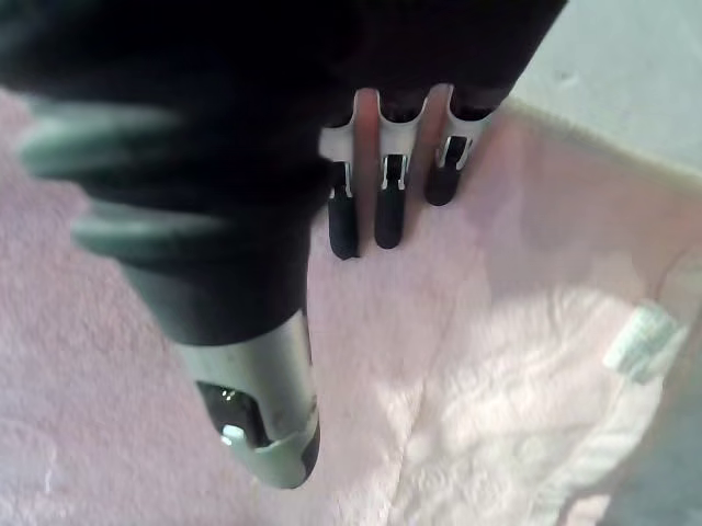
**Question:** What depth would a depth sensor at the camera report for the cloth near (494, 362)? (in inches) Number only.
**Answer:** 7.4

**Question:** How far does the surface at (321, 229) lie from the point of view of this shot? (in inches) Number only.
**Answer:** 6.7

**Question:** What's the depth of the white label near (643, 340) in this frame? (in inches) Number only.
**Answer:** 7.1

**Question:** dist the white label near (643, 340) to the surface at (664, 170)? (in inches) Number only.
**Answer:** 3.5

